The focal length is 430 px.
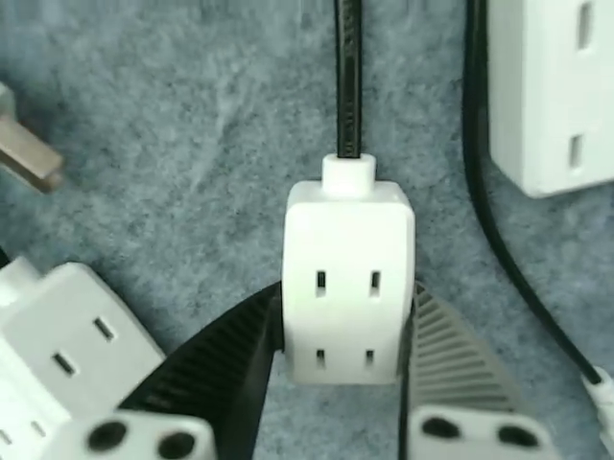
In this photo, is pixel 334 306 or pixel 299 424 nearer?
pixel 334 306

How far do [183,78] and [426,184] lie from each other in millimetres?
62

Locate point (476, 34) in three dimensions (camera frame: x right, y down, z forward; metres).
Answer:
(0.033, -0.038, 0.085)

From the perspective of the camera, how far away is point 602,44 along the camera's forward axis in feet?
0.234

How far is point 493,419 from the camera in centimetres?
7.4

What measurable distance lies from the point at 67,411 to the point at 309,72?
0.322 ft

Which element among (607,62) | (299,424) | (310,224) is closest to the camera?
(607,62)

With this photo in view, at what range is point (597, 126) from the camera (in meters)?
0.078

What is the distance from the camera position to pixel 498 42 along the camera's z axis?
0.269 feet

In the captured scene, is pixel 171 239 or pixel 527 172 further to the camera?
pixel 171 239

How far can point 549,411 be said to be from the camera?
0.141m

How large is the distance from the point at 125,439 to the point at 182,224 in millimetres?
55

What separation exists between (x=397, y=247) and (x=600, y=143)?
0.140ft

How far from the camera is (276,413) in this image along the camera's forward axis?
14.7 centimetres

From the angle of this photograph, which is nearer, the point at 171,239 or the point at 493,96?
the point at 493,96

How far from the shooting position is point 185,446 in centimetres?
7.2

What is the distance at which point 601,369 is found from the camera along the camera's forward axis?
0.126 metres

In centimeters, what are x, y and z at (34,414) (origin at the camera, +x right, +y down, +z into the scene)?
(-7.8, 5.3, 12.4)

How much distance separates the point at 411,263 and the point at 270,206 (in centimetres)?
3.8

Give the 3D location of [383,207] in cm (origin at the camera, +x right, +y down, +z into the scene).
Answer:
(1.7, -0.5, 9.4)

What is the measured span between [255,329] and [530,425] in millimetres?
59

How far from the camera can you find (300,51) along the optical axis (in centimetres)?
9.2

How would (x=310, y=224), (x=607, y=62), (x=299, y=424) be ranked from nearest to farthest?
(x=607, y=62) → (x=310, y=224) → (x=299, y=424)
